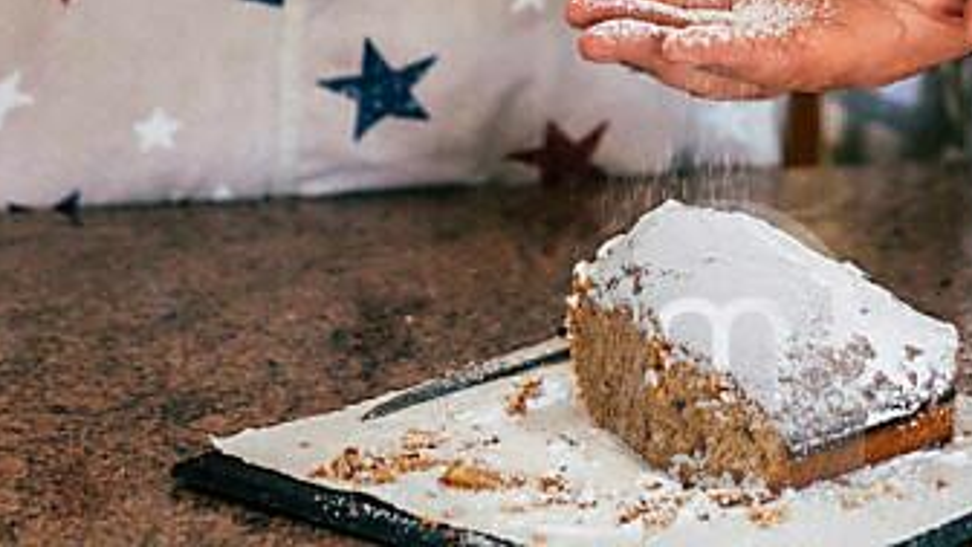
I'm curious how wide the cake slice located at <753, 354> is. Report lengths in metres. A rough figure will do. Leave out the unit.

0.08

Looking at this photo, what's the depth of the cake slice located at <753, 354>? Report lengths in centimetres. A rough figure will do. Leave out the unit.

126

